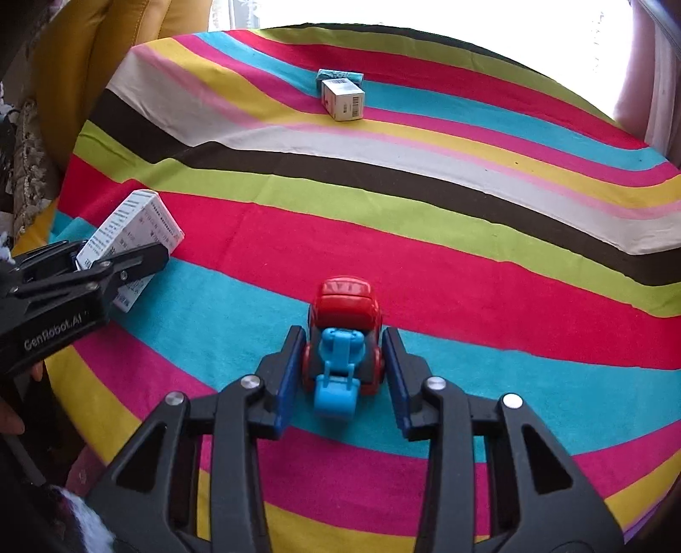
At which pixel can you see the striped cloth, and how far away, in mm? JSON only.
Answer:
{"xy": [468, 255], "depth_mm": 169}

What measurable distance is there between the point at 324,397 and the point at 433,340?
72 millimetres

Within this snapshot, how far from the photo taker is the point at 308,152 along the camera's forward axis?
0.820 ft

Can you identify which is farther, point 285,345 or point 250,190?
point 250,190

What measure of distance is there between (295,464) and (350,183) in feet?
0.672

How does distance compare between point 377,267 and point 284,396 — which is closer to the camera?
point 284,396

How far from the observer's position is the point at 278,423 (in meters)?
0.067

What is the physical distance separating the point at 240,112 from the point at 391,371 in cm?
33.4

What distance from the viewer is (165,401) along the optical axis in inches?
2.42

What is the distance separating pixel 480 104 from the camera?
1.037 ft

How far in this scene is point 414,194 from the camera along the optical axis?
0.209 metres

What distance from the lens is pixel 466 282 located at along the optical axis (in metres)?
0.157

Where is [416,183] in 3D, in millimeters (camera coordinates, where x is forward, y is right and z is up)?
(219, 65, 75)

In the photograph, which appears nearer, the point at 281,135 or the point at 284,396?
the point at 284,396

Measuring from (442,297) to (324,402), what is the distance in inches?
3.77

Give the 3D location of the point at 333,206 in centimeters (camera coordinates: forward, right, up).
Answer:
(19.6, -0.8, 4.7)

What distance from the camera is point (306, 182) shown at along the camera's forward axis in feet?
0.709

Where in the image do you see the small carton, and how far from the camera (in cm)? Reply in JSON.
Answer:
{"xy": [343, 100], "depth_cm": 27.8}

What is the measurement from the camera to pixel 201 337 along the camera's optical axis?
5.14 inches
